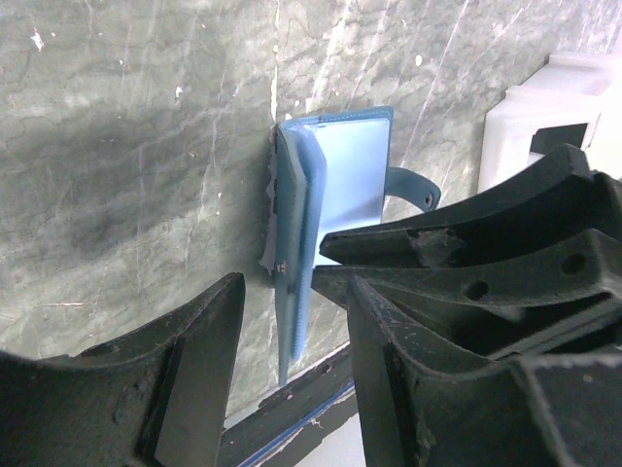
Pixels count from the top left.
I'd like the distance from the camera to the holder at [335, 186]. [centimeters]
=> 21.7 centimeters.
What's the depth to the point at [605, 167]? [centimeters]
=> 41.5 centimeters.
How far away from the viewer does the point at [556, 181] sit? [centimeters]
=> 14.3 centimeters.
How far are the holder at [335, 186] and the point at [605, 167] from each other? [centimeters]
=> 37.1 centimeters.
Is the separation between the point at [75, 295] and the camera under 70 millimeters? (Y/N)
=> N.
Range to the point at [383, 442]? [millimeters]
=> 78 millimeters.
